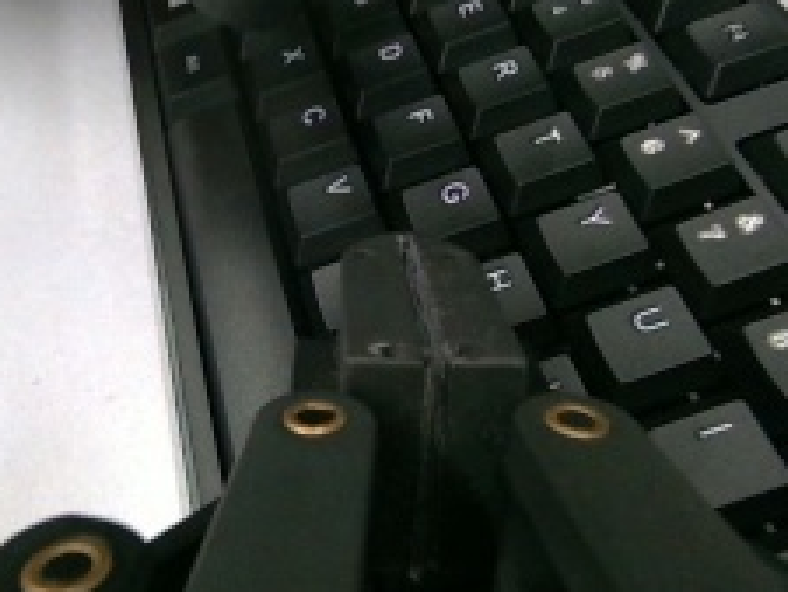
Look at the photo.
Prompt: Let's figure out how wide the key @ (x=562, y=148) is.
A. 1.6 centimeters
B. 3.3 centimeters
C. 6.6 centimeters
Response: A. 1.6 centimeters

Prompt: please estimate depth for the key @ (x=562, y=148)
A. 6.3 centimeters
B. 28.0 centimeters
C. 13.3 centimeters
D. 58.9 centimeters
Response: C. 13.3 centimeters

